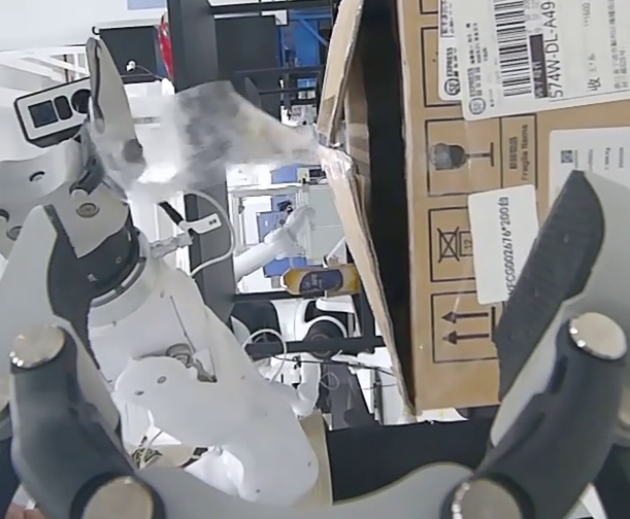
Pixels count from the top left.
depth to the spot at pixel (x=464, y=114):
8 in
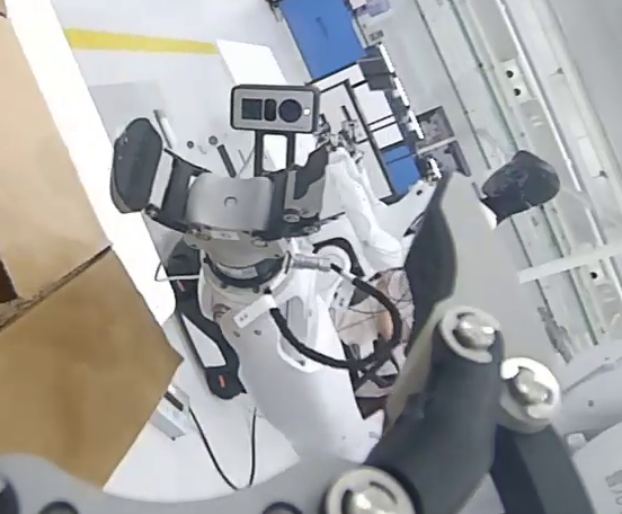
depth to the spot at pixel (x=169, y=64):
119 in
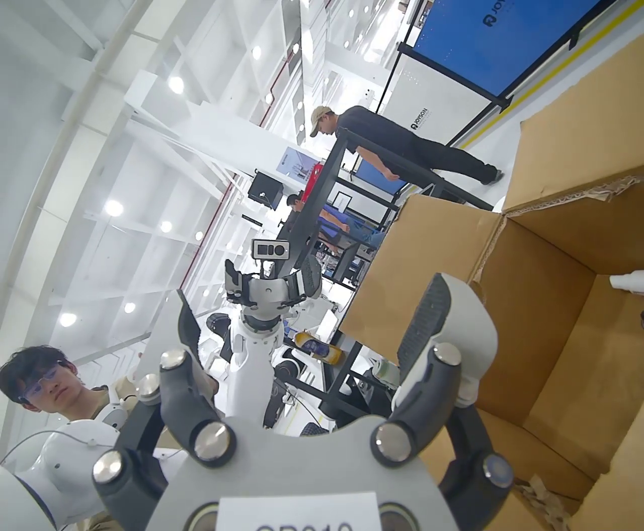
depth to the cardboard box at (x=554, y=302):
11 in
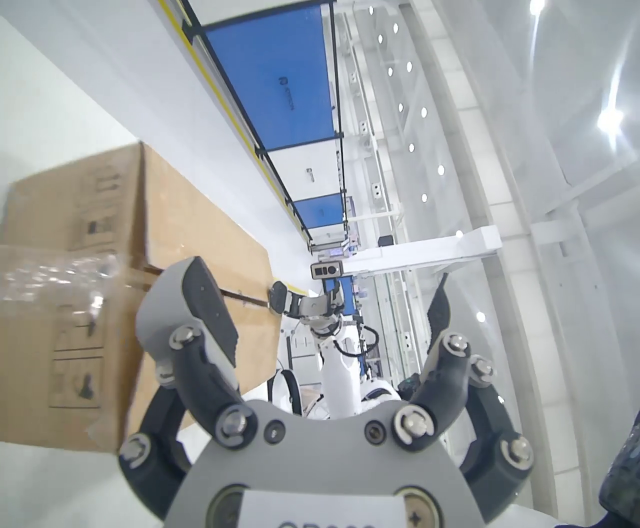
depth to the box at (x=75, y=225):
7 in
